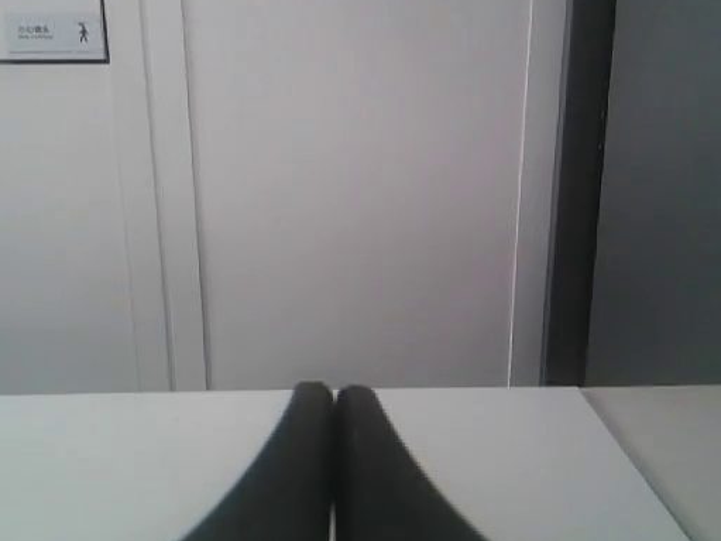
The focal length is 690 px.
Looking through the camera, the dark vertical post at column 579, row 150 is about 947 millimeters away.
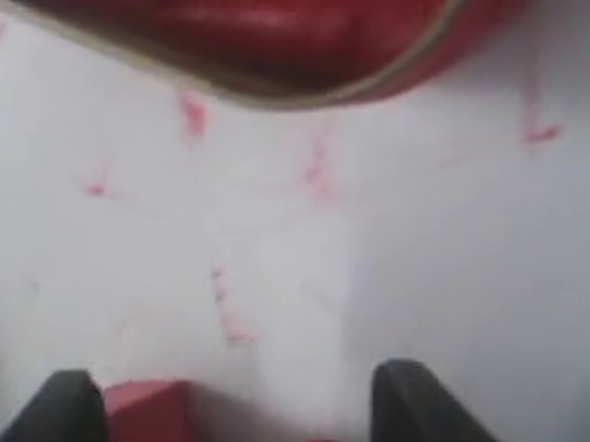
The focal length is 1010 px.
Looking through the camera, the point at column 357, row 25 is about 122 millimeters away.
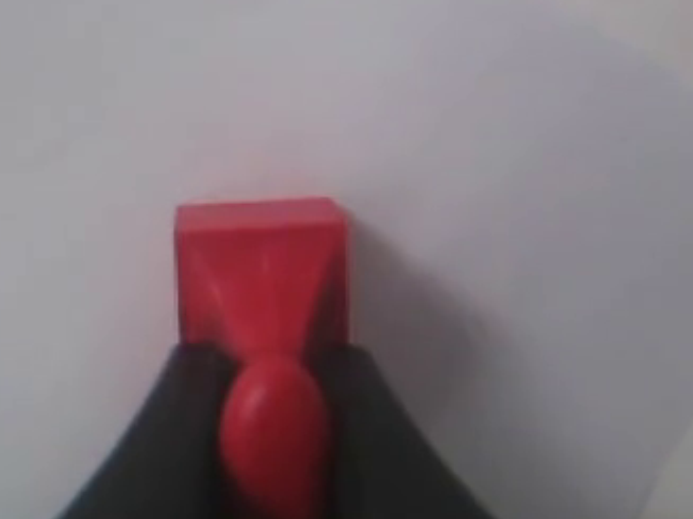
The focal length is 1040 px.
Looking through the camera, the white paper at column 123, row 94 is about 125 millimeters away.
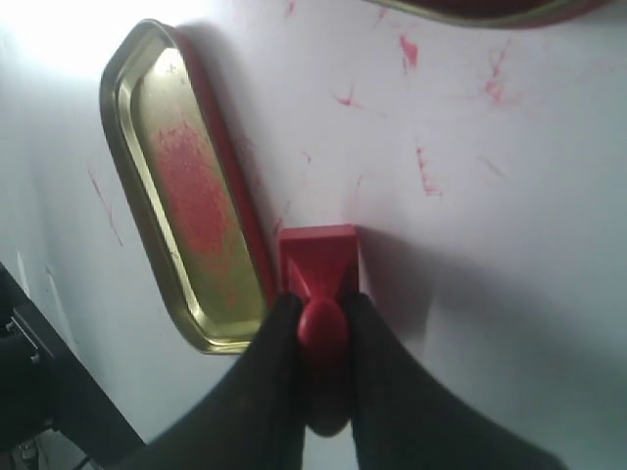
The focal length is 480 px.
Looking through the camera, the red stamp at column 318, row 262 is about 114 millimeters away.
